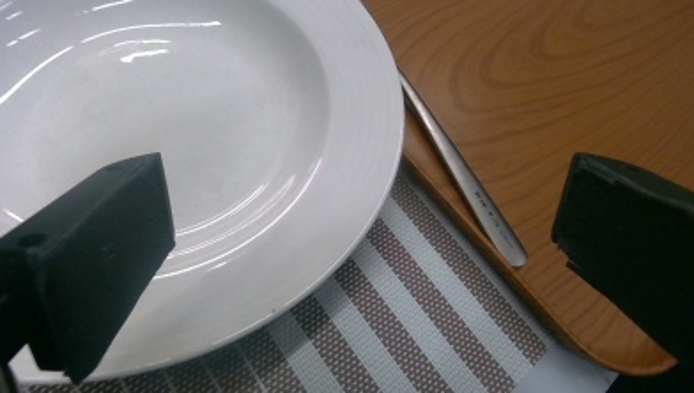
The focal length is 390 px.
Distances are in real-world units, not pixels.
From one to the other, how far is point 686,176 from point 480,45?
5.33 inches

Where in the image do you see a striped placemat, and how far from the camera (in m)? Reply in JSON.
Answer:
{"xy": [406, 335], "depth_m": 0.155}

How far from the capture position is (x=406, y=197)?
184mm

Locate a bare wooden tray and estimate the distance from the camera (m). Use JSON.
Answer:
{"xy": [563, 69], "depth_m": 0.235}

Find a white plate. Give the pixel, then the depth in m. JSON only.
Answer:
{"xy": [185, 105], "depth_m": 0.177}

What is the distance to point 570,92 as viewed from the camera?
0.747 ft

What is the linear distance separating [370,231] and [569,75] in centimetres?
16.4

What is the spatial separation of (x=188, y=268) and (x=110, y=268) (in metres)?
0.071

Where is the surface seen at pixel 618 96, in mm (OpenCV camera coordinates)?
(163, -60, 234)

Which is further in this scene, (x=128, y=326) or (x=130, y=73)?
(x=130, y=73)

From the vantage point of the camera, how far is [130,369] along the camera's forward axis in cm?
10.4

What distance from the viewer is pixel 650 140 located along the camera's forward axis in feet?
0.732

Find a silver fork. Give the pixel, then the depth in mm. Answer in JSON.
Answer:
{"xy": [459, 165], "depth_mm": 189}

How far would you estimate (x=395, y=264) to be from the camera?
16.7 cm

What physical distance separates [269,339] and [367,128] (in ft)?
0.302

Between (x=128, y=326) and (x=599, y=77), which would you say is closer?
(x=128, y=326)

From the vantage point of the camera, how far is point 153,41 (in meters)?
0.188

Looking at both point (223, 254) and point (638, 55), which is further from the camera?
point (638, 55)

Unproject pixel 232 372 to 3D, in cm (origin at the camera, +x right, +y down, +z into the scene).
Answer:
(-4.2, 6.4, 13.8)

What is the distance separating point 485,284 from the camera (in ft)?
0.559

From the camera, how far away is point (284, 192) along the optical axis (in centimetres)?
15.8
